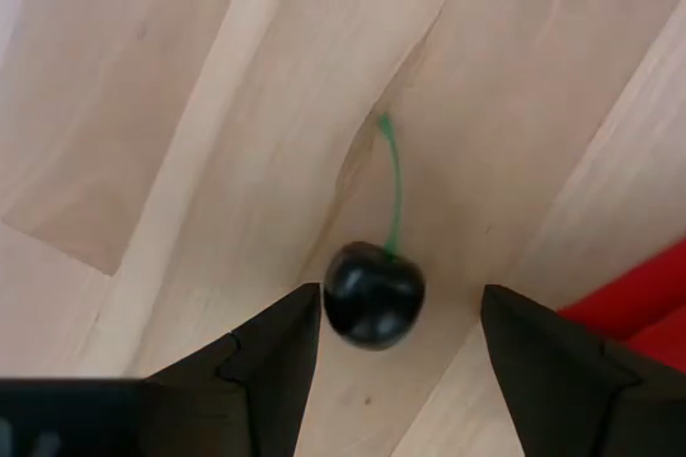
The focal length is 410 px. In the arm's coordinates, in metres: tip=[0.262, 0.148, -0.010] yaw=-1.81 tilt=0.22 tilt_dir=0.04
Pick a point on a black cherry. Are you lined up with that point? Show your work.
Black cherry: at (374, 296)
Spot straight below the gripper: (405, 304)
Offset right in the picture ≈ -0.007 m
Offset up in the picture ≈ 0.005 m
Picture right, in the arm's axes = (cos(yaw), sin(yaw)) = (cos(-1.81), sin(-1.81)) = (-0.237, -0.972)
Picture up, in the arm's axes = (-sin(yaw), cos(yaw)) = (0.972, -0.237)
Move = offset right × picture right + offset up × picture up = -0.007 × (-0.237, -0.972) + 0.005 × (0.972, -0.237) = (0.007, 0.006) m
Target = tip + move = (0.262, 0.148) + (0.007, 0.006) = (0.269, 0.154) m
Distance to move = √(0.007² + 0.006²) = 0.009 m
Lined up (within 0.02 m)? 0.009 < 0.02, so yes
